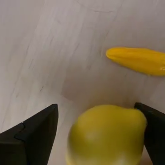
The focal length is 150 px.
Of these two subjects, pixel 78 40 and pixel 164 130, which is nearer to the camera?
pixel 164 130

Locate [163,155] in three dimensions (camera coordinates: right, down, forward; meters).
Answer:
(0.042, 0.037, 0.076)

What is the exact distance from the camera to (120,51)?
87 mm

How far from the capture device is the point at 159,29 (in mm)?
87

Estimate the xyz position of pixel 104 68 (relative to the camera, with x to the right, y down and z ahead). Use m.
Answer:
(0.014, -0.009, 0.098)

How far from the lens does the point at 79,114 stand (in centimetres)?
11.0

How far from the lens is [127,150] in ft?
0.259

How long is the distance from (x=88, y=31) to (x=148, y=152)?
82 mm

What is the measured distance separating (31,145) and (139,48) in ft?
0.250

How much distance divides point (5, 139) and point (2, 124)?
7.3cm

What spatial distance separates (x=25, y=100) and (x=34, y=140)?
5.0 cm

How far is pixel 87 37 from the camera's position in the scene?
94 mm

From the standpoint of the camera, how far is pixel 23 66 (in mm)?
105

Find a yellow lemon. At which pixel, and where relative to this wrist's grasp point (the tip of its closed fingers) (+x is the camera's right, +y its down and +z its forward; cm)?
[107, 134], offset (0.5, 0.8, -3.0)

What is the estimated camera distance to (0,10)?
0.314 feet

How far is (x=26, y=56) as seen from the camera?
0.102 meters

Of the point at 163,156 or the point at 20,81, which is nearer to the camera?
the point at 163,156

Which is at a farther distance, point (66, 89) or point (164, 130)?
point (66, 89)
